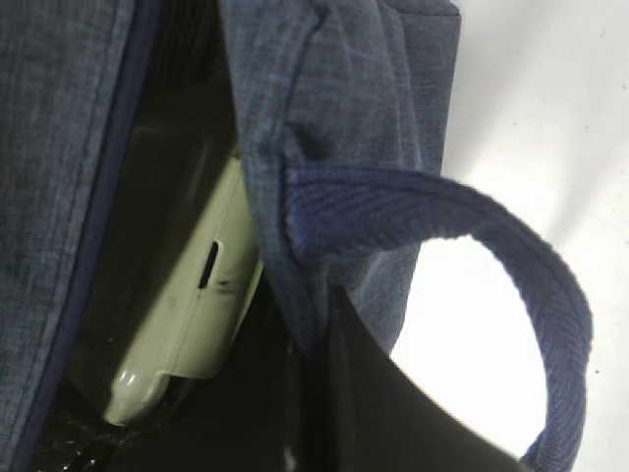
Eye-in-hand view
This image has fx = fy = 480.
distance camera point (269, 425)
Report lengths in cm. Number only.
6.6
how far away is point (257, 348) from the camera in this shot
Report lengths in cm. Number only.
8.8
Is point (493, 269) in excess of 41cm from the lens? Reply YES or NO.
NO.
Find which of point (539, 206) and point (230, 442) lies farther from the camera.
point (539, 206)
